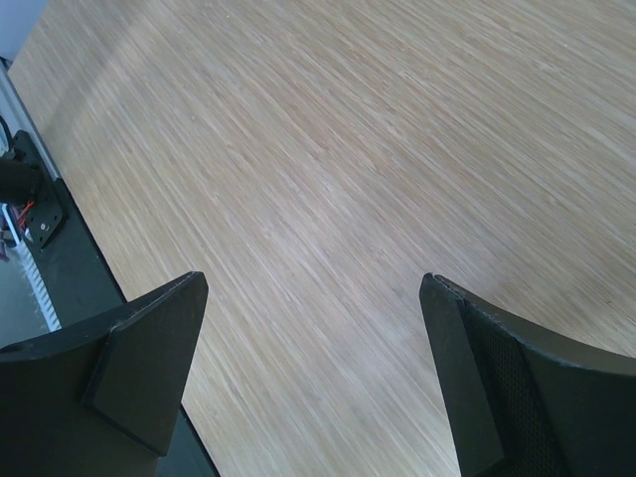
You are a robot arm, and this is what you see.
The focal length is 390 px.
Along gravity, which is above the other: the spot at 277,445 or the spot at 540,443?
spot at 540,443
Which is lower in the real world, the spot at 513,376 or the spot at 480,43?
spot at 480,43
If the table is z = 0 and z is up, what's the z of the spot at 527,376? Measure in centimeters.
21.5
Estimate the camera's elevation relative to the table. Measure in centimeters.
30.4
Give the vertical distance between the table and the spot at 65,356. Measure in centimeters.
26.0
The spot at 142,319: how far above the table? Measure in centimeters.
23.4
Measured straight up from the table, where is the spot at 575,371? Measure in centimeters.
22.9
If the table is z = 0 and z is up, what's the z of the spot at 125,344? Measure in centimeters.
24.1
